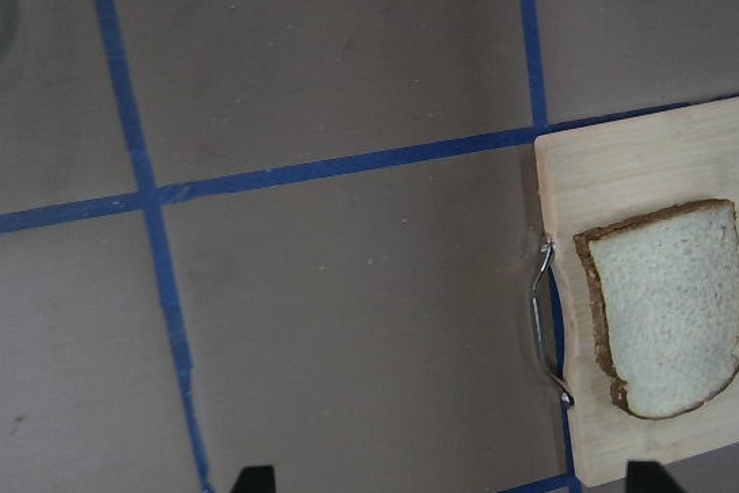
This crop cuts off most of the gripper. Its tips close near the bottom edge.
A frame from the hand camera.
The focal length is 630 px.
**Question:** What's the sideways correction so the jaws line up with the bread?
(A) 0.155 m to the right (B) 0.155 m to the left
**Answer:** (A) 0.155 m to the right

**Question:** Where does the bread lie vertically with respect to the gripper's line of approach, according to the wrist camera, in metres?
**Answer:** 0.020 m up.

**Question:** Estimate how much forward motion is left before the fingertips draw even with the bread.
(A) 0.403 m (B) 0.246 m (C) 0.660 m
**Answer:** (B) 0.246 m

